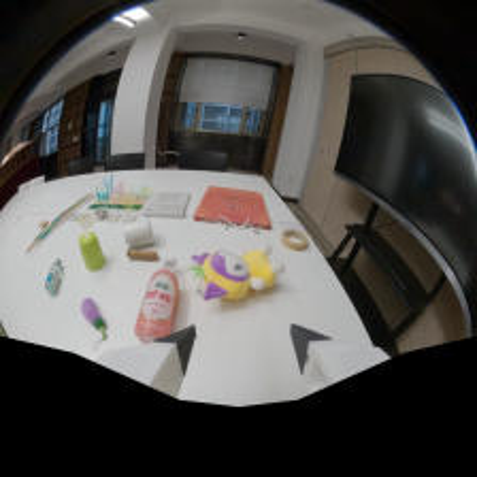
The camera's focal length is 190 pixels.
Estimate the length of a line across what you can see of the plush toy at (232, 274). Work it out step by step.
Actual size: about 17.9 cm
Endpoints: (204, 277), (284, 269)
Size in pixels = sqrt((284 - 204)^2 + (277 - 269)^2) = 80 px
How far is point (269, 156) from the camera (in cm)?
389.0
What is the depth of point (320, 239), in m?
2.128
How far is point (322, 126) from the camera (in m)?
2.208
